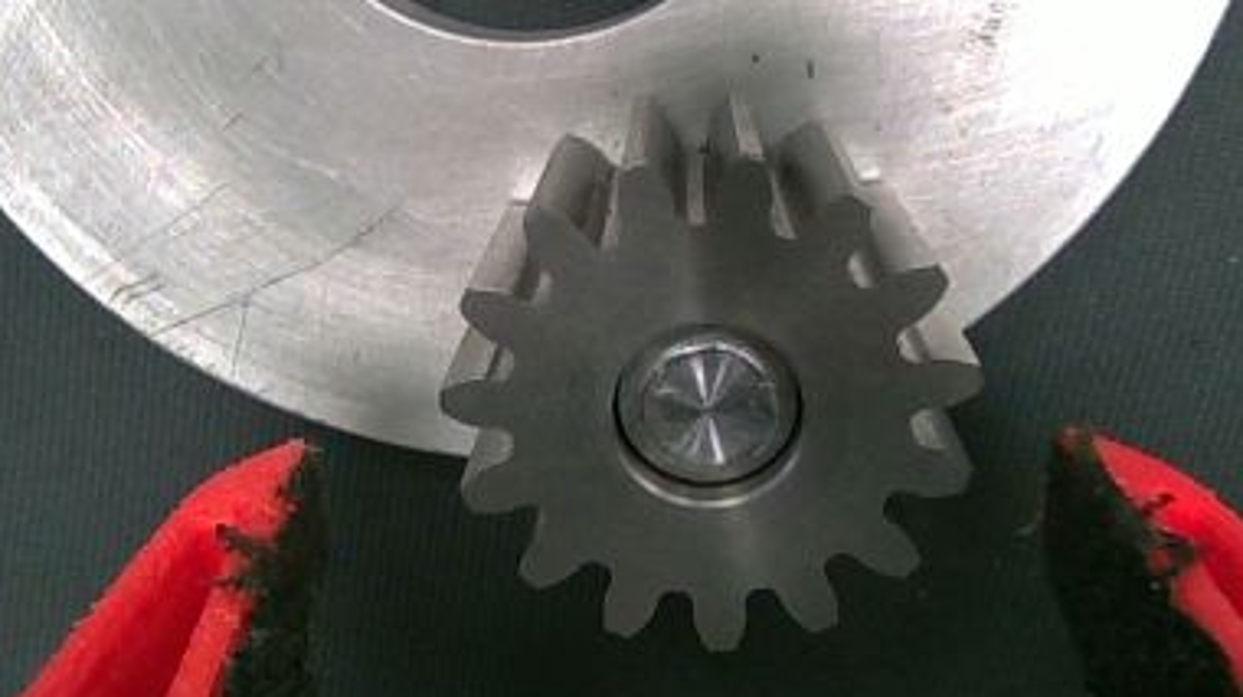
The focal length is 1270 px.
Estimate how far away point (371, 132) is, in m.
0.128
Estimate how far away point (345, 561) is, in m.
0.144
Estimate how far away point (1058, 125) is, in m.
0.122
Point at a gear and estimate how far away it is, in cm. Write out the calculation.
Pixel: (708, 368)
Opposite edges: (492, 248), (919, 497)
Apparent span = sqrt((919 - 492)^2 + (497 - 248)^2) = 494 px
Actual span ≈ 4.0 cm
Depth = focal length * actual span / apparent span = 1270 * 4.0 / 494 = 10.3 cm
